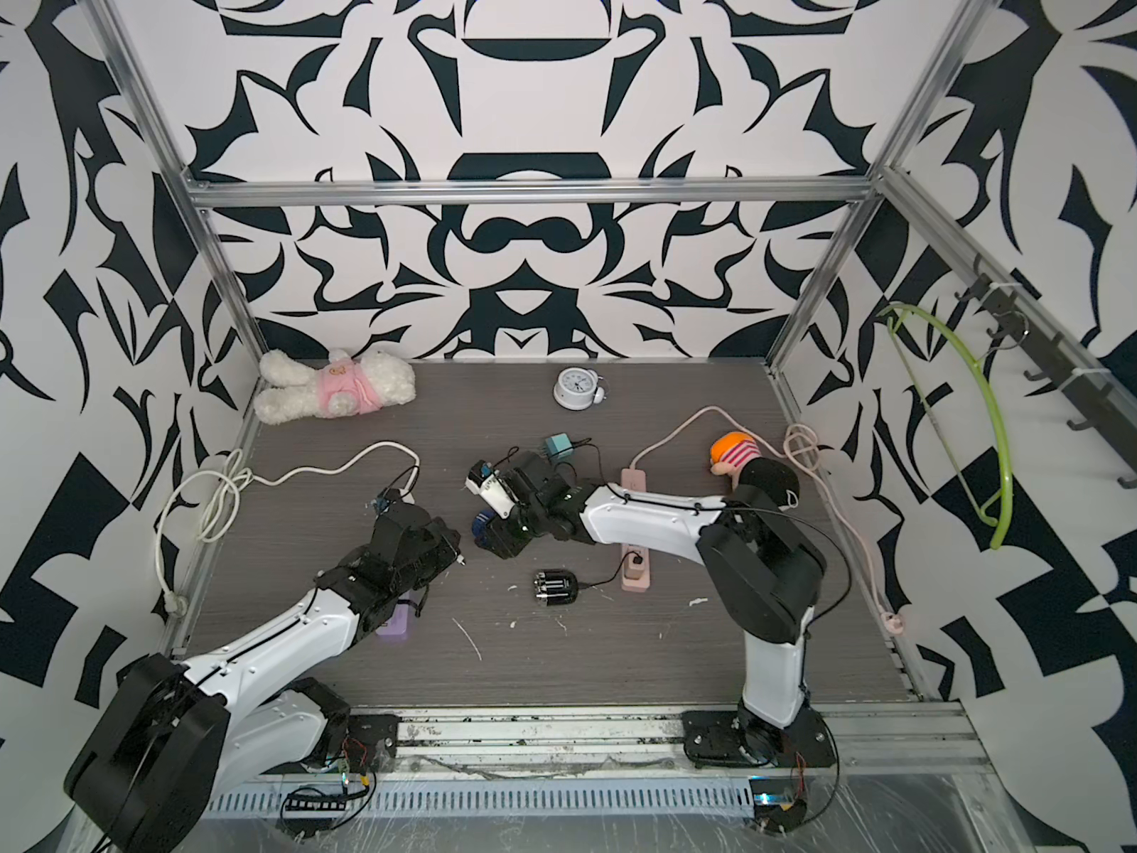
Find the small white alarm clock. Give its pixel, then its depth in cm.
(575, 387), 112.6 cm
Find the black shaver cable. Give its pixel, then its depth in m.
(637, 559), 0.843 m
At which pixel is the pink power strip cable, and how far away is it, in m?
(801, 443), 1.133 m
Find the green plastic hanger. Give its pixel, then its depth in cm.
(892, 325), 88.8 cm
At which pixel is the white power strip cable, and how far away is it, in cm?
(173, 603), 89.1 cm
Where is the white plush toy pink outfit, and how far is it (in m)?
(291, 391), 1.033 m
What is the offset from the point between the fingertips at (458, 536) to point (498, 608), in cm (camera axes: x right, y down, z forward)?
6.4, 11.7, 0.5
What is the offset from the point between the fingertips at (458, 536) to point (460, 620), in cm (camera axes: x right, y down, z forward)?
0.4, 13.4, -0.5
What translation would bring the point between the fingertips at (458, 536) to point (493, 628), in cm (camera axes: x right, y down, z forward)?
5.6, 14.5, -0.9
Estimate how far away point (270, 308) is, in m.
1.144
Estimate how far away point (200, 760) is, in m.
0.406
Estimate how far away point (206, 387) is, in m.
1.037
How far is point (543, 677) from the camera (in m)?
0.817
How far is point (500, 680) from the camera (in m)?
0.809
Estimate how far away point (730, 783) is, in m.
0.727
